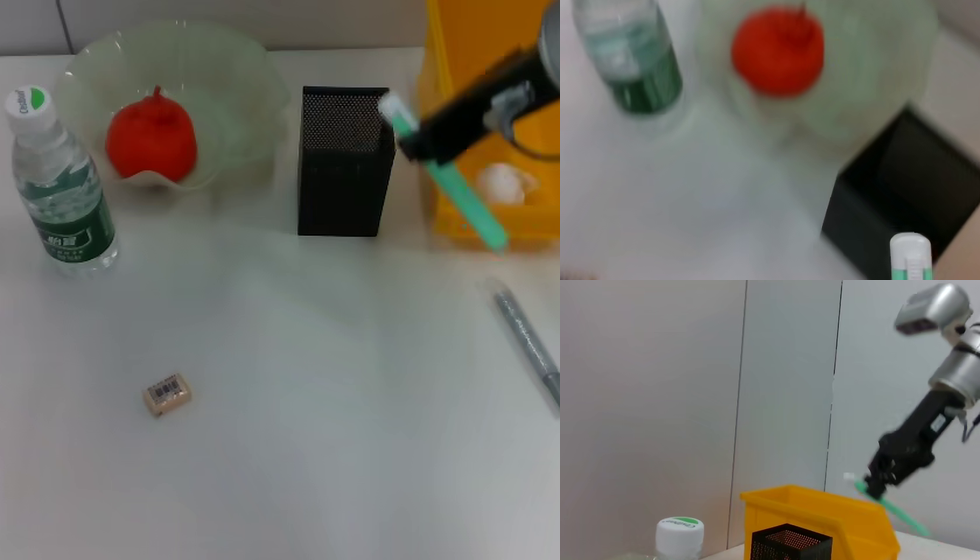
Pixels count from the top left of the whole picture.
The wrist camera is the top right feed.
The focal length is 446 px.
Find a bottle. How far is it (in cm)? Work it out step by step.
Position in the image: (626, 51)
Edge pixels: (578, 31), (656, 1)
Span in the image = √((656 - 578)² + (31 - 1)²) = 84 px
Real span ≈ 5.6 cm
Depth = focal length × real span / span in the image = 446 × 5.6 / 84 = 29.7 cm
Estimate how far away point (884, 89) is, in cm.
43.1
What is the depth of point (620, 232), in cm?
35.7
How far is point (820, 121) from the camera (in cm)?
41.6
